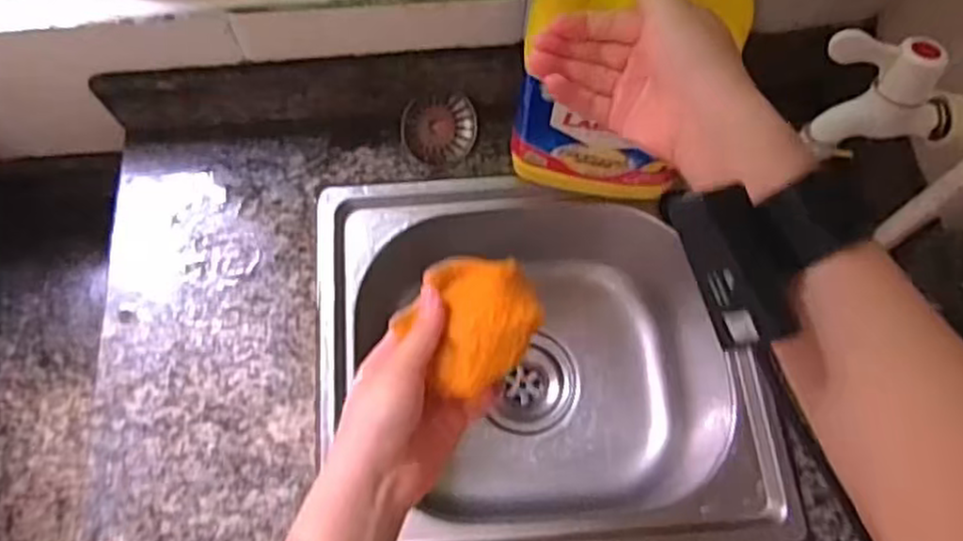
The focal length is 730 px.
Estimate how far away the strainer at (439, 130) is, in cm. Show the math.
Edge pixels: (400, 130), (479, 130)
Real size ≈ 7.6 cm
Size in pixels = 479 - 400 = 79 px
Distance = focal length × real size / size in pixels = 730 × 7.6 / 79 = 70.2 cm
